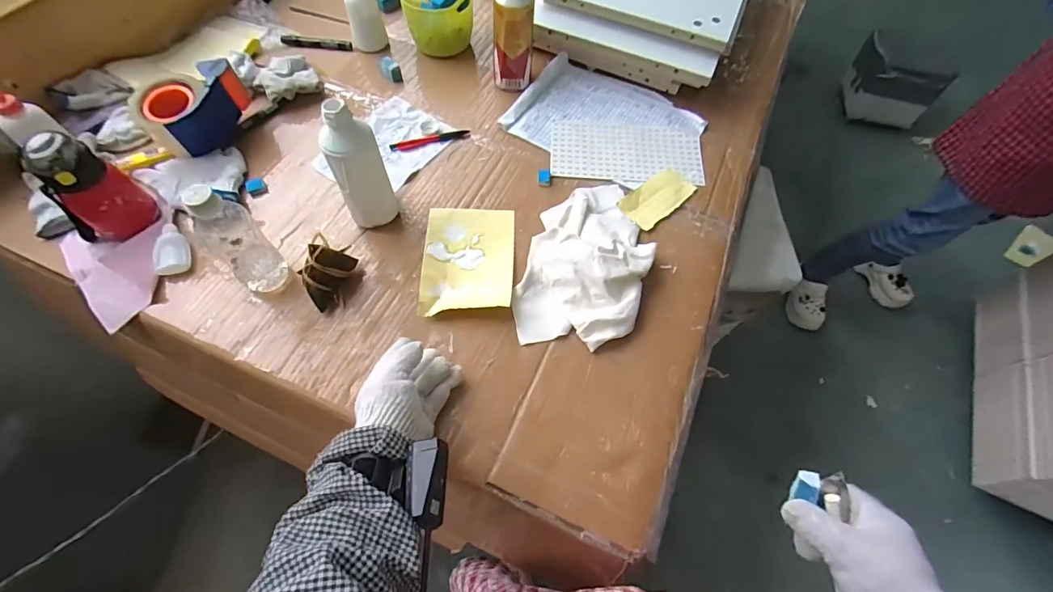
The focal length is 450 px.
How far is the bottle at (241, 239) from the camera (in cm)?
52.9
